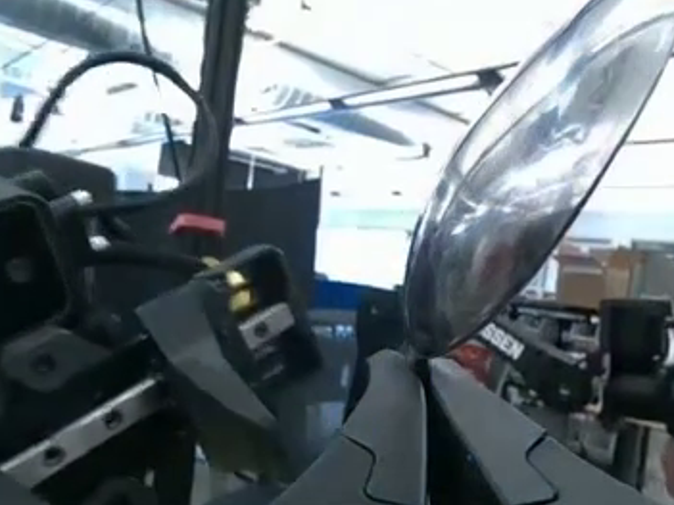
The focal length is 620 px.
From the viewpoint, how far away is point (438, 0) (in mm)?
3979

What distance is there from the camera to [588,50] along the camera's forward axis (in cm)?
9.1

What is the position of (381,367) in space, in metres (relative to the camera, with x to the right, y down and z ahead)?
(0.007, 0.019, 0.100)

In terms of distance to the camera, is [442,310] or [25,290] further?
[25,290]

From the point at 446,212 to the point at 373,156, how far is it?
16.111ft

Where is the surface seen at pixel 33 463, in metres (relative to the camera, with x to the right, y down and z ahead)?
(-0.093, 0.065, 0.191)

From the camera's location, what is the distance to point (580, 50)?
0.298 feet

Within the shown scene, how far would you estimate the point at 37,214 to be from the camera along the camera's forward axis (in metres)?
0.214

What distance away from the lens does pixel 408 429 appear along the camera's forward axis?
0.076m

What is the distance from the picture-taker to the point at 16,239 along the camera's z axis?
211 mm

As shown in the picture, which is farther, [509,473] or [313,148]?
[313,148]

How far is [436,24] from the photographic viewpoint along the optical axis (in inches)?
164.36

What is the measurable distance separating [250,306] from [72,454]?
8.1 centimetres

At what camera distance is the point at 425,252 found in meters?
0.098

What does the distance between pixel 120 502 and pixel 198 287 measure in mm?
78

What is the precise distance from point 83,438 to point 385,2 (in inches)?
165.25

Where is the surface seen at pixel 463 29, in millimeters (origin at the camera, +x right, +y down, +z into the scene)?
(859, -1497, 4221)

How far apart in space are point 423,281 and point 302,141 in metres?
4.988

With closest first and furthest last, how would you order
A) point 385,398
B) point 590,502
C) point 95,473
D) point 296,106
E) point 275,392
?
point 590,502 → point 385,398 → point 95,473 → point 275,392 → point 296,106

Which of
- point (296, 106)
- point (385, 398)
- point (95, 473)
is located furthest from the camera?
point (296, 106)

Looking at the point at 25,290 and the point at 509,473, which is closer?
the point at 509,473

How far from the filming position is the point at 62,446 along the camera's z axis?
196 mm

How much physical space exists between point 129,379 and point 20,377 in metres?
0.034
